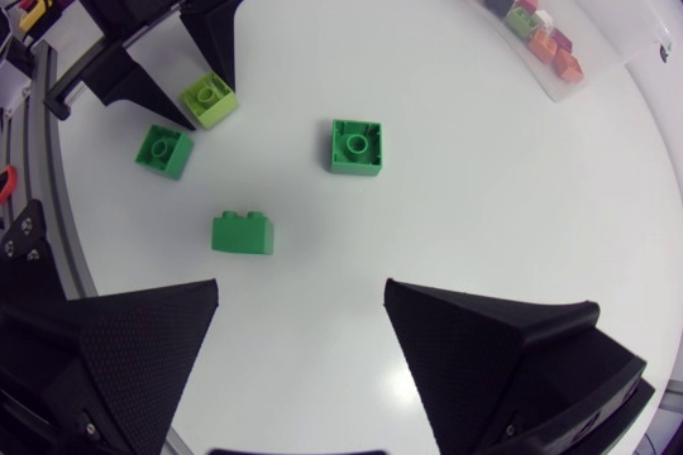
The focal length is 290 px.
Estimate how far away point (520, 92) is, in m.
0.204
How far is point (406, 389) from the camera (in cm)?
16.6
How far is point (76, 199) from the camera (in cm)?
20.4
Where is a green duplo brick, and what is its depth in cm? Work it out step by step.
Position in the image: (242, 234)
Opposite edges: (241, 253), (243, 218)
Span in pixels = sqrt((243 - 241)^2 + (253 - 218)^2) = 35 px
Physical span: about 2.0 cm
Distance from the camera = focal length * physical span / span in pixels = 290 * 2.0 / 35 = 16.6 cm
